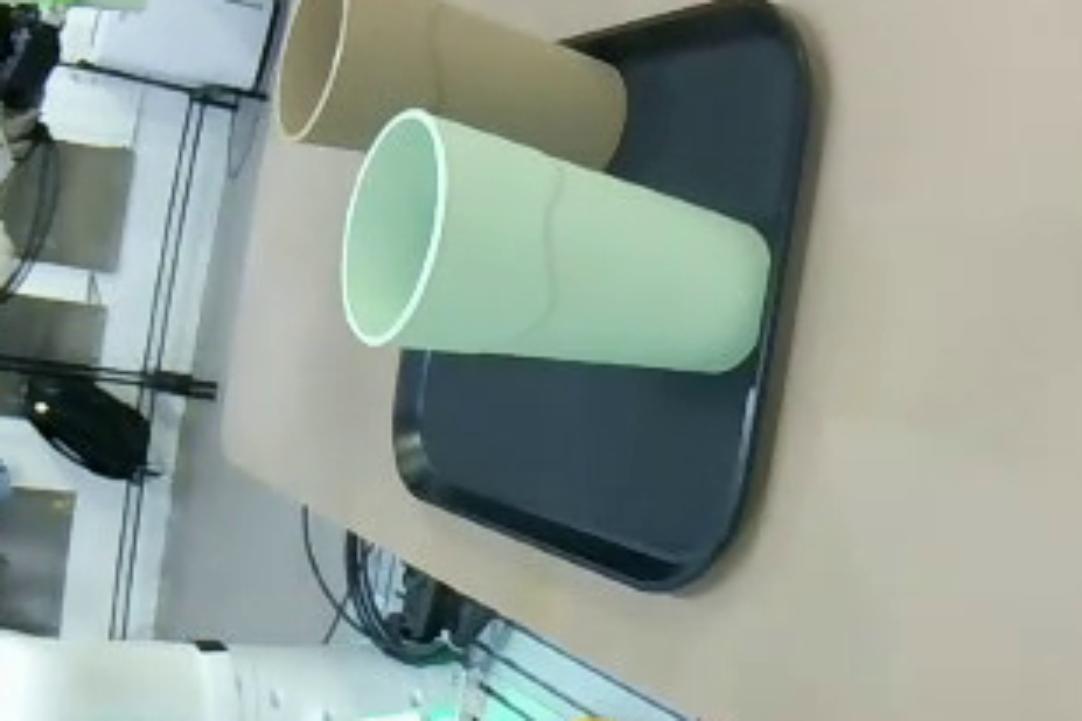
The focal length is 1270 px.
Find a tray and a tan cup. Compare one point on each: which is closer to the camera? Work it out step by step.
Tray: pixel (621, 467), depth ≈ 59.3 cm
Tan cup: pixel (379, 47), depth ≈ 53.2 cm
Comparison: 53.2 < 59.3
Closer: tan cup
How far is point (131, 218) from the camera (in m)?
4.019
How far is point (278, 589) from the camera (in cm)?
341.4
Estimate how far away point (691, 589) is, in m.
0.541
